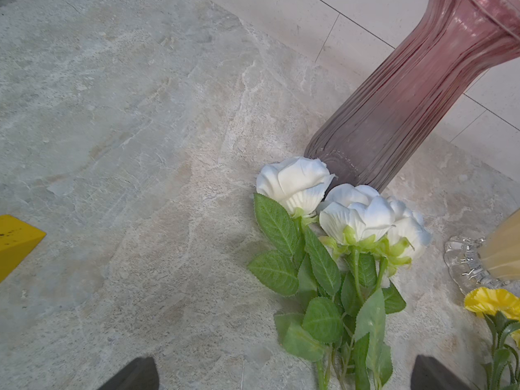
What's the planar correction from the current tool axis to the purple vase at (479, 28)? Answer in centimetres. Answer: 13.4 to the right, then 10.6 up
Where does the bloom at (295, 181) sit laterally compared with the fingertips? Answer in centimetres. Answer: 0.8 to the right
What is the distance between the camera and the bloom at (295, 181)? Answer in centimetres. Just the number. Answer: 24.9
